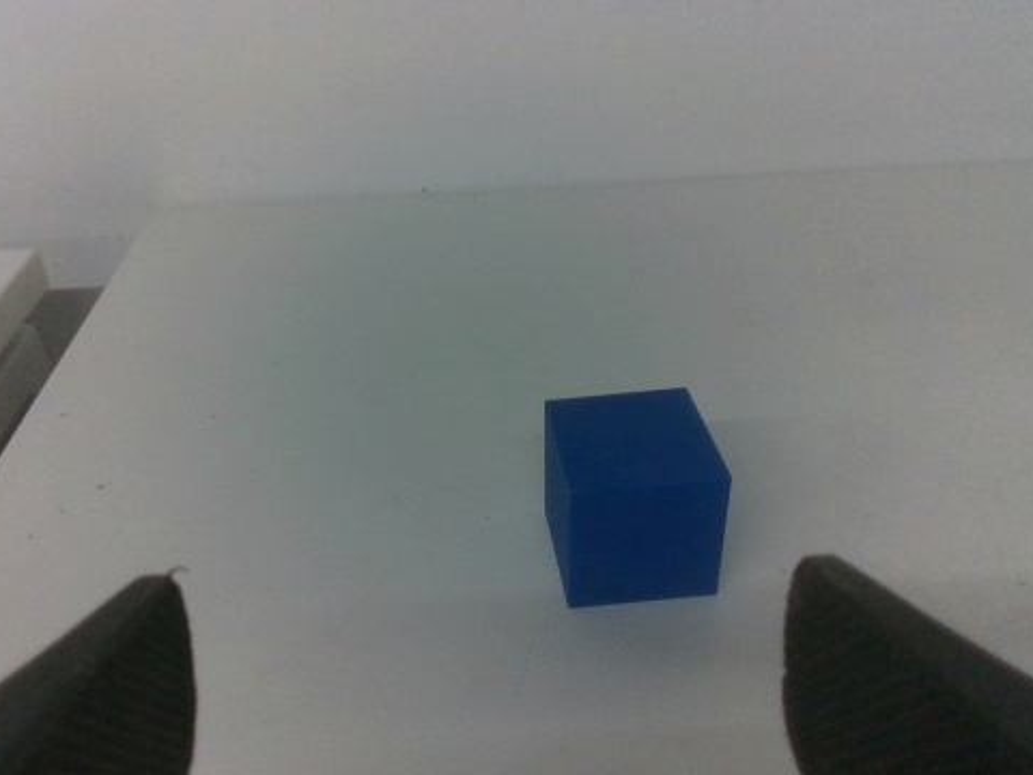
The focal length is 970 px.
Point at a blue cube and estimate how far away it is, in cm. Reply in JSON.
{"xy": [635, 496], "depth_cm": 29.0}
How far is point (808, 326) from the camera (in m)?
0.46
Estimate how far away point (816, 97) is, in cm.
58.4
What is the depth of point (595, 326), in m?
0.47
